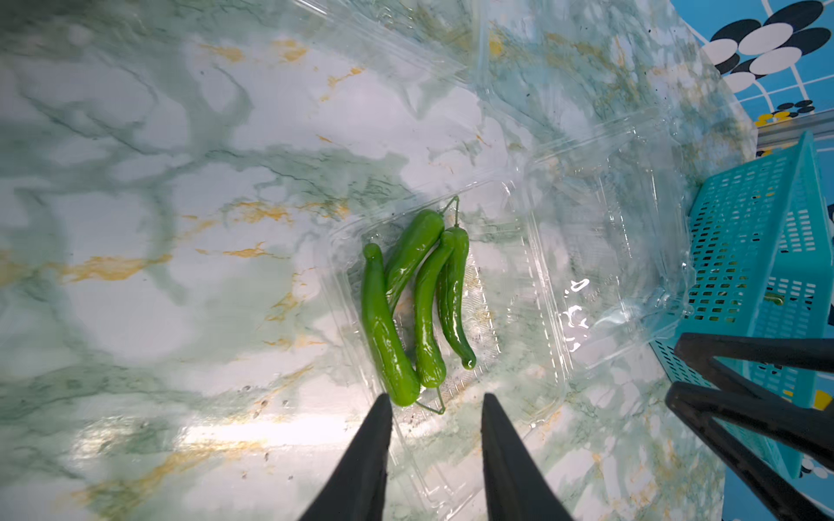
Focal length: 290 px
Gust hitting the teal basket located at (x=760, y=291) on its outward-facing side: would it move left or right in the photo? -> left
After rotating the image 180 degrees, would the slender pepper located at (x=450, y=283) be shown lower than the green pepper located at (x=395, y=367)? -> yes
